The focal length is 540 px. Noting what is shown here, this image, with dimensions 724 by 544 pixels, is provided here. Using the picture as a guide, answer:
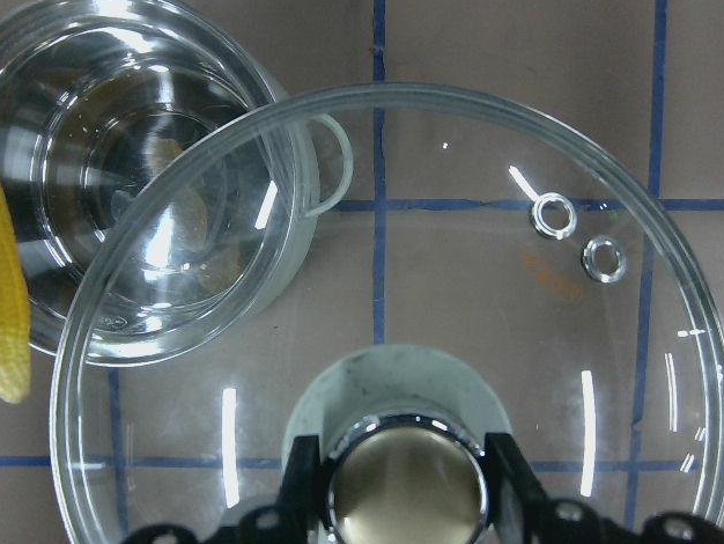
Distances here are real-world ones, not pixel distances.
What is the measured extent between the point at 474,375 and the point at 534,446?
368 millimetres

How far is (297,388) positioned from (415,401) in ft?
1.148

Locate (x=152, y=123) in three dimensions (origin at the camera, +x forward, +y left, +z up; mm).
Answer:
(430, 168, 119)

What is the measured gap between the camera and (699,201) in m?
0.459

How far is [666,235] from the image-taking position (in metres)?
0.198

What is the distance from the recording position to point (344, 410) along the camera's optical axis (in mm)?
155

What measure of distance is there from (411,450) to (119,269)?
13.5 centimetres

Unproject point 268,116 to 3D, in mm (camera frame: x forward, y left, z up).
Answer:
(202, 35, 58)

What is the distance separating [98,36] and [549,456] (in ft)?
1.607

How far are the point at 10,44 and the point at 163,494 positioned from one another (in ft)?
1.243

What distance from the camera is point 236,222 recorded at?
0.359m

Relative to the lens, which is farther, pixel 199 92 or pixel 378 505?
pixel 199 92

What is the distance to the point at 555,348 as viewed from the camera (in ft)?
1.566

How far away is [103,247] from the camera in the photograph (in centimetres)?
20.3

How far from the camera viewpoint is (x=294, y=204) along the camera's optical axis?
13.49 inches

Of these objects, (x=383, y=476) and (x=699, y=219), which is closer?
(x=383, y=476)

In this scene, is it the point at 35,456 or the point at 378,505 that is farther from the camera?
the point at 35,456

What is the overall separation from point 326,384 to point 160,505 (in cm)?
40.6

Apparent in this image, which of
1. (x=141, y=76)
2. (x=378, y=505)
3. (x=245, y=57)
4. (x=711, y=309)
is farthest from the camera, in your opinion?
(x=141, y=76)

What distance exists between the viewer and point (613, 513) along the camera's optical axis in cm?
49.1

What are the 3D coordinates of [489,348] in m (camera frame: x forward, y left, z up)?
(0.479, -0.114, -0.068)

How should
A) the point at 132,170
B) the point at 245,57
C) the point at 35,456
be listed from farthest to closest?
the point at 35,456
the point at 132,170
the point at 245,57

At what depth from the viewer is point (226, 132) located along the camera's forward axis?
20.4 cm
